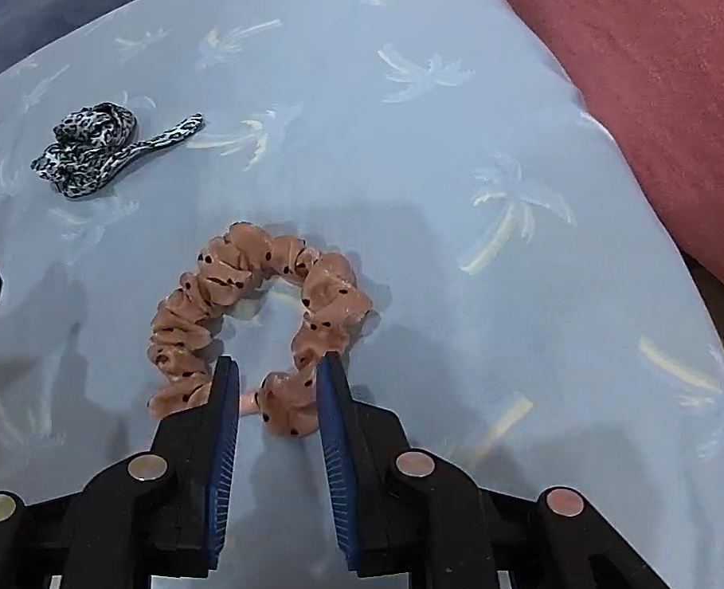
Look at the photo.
Operator: Compute the depth of the blue worktop at (432,102) in camera coordinates. (in cm)
Robot: Approx. 19.8 cm.
Operator: Compute the depth of the peach scrunchie at (260,309) in camera coordinates. (in cm)
Robot: Approx. 16.8 cm.
Operator: Compute the depth of the point at (218,316) in camera coordinates. (in cm)
Robot: Approx. 16.8 cm.
Operator: Compute the depth of the point at (312,516) in camera coordinates. (in cm)
Robot: Approx. 13.2 cm.
Operator: Compute the depth of the point at (538,292) in camera coordinates. (in cm)
Robot: Approx. 15.1 cm.
